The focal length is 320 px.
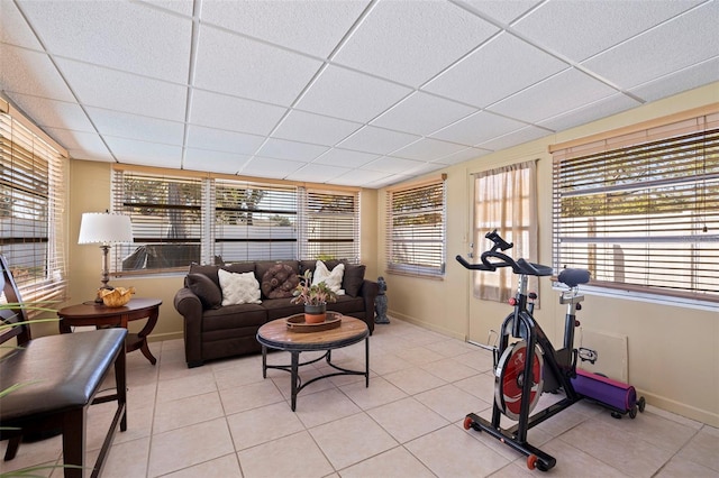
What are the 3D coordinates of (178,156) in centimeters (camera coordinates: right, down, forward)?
(-212, -97, 375)

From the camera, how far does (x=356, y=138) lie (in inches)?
127

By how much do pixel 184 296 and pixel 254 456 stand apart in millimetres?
1984

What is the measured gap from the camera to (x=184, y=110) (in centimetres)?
251

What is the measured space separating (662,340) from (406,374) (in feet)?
6.74

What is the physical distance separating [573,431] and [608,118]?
253 cm

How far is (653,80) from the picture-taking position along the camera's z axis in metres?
2.17

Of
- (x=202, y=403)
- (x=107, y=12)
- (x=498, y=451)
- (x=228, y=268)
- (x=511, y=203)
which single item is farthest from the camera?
(x=228, y=268)

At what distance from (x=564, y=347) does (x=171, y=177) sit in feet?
16.0

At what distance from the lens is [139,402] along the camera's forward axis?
2.57 m

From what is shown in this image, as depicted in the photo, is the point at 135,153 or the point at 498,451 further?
the point at 135,153

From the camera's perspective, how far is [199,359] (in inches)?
130

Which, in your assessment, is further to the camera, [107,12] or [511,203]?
[511,203]

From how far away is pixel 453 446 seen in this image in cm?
204

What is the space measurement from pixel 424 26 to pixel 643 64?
147cm

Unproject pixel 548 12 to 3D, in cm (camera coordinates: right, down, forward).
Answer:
(90, -108, 153)

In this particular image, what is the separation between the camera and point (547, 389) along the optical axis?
7.72 ft

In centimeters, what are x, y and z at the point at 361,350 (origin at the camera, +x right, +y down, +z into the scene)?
(2, 132, 379)

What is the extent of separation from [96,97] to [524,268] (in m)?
3.18

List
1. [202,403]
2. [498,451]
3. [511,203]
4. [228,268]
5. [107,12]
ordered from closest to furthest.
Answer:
[107,12], [498,451], [202,403], [511,203], [228,268]

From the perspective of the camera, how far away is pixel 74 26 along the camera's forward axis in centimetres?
157

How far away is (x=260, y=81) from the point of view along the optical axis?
6.91 feet

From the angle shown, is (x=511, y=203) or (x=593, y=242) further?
(x=511, y=203)
